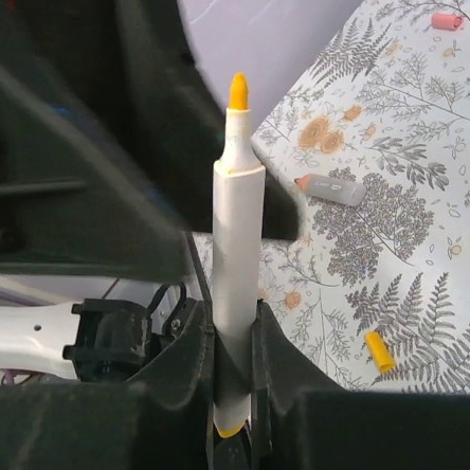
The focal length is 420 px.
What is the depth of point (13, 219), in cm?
12.8
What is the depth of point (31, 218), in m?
0.124
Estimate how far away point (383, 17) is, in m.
0.490
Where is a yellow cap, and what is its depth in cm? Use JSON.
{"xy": [382, 357], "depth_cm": 31.4}
